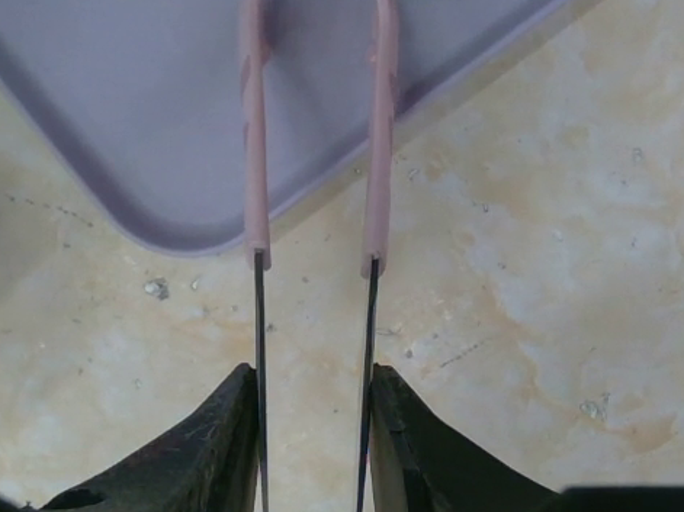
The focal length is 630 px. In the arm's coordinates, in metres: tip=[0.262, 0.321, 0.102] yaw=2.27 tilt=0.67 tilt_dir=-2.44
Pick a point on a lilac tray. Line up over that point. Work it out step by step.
Lilac tray: at (93, 16)
Where the gripper would land: (324, 300)
Offset right in the image: about -0.077 m
Offset up in the image: about 0.097 m
Image right, in the arm's axes = (cos(yaw), sin(yaw)) = (cos(2.27), sin(2.27)) = (-0.644, 0.765)
Image up, in the arm's axes = (-sin(yaw), cos(yaw)) = (-0.765, -0.644)
Move = offset right * image right + offset up * image up = -0.077 * (-0.644, 0.765) + 0.097 * (-0.765, -0.644) = (-0.025, -0.121) m
New position = tip + move = (0.262, 0.321) + (-0.025, -0.121) = (0.237, 0.200) m
Distance to move = sqrt((-0.025)^2 + (-0.121)^2) = 0.124 m
Lined up before the move (within 0.02 m)? 0.124 >= 0.02, so no
